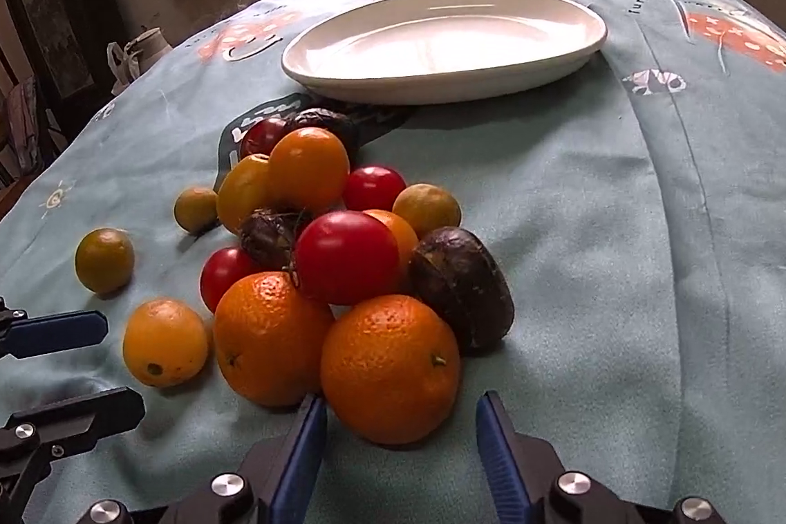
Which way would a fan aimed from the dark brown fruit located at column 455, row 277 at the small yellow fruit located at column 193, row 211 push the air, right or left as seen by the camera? left
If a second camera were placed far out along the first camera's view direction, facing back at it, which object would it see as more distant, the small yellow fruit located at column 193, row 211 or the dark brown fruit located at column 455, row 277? the dark brown fruit
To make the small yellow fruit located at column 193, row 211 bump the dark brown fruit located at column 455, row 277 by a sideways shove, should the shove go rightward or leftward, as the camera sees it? rightward
